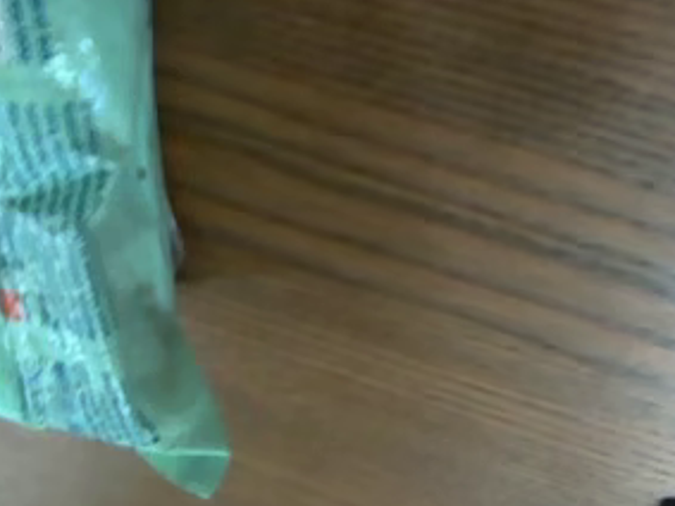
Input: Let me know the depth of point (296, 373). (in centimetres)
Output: 16.5
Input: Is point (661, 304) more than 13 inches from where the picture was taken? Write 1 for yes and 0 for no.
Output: 0
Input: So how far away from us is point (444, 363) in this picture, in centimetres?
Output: 15.3
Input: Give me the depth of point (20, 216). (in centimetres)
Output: 10.9
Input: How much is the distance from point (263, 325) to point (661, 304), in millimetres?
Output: 74
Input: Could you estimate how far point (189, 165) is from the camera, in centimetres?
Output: 14.1
